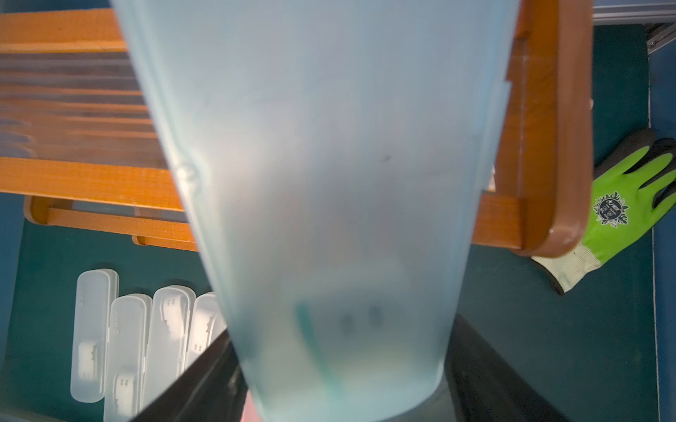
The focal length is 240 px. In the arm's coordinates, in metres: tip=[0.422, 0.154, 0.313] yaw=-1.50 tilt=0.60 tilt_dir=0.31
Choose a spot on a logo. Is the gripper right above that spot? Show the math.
Logo: pixel (609, 205)
Going straight down, the gripper lands at: (369, 262)
Gap right in the image ≈ 0.323 m
Gap up in the image ≈ 0.080 m
Image right, in the arm's axes = (cos(yaw), sin(yaw)) = (cos(-1.50), sin(-1.50)) = (0.071, -0.997)
Image up, in the arm's axes = (-sin(yaw), cos(yaw)) = (0.997, 0.071)
Move = gap right · image right + gap up · image up = 0.323 · (0.071, -0.997) + 0.080 · (0.997, 0.071) = (0.103, -0.316) m
New position = tip + move = (0.422, 0.154) + (0.103, -0.316) = (0.525, -0.162) m
Distance to move = √(0.103² + (-0.316)²) = 0.332 m
Lined up (within 0.02 m)? 0.332 ≥ 0.02, so no
